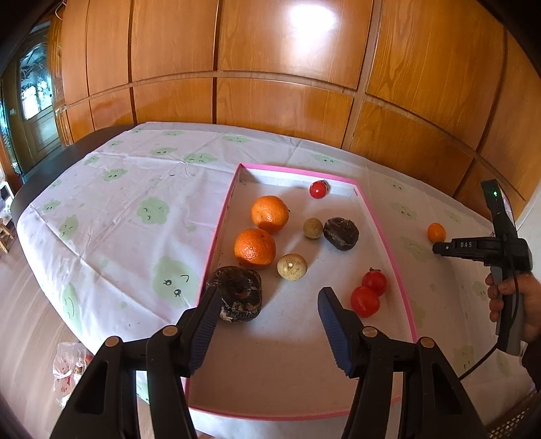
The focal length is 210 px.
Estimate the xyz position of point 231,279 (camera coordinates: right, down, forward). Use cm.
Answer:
(-2.9, 3.5, 15.8)

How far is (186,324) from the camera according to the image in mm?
78

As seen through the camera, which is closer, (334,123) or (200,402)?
(200,402)

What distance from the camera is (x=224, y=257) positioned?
0.21 m

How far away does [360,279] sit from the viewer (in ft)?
0.68

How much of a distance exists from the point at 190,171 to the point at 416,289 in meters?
0.39

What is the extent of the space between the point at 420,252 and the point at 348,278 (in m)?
0.16

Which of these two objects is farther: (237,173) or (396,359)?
(237,173)

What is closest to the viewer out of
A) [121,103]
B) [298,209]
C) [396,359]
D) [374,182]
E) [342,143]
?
[396,359]

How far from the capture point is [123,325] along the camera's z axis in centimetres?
14.4

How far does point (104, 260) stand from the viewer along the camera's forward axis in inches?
7.38

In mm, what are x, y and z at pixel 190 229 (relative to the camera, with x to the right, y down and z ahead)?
(-93, -6, 234)

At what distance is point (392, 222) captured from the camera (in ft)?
0.98

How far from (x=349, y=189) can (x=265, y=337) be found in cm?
25.3

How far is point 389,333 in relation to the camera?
16.4 centimetres

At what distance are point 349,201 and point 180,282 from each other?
0.26m

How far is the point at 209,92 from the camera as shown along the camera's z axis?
47.2 cm

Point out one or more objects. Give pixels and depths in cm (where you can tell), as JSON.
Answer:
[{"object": "pink-rimmed tray", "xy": [338, 270], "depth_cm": 21.4}, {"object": "plastic bag", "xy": [69, 368]}]
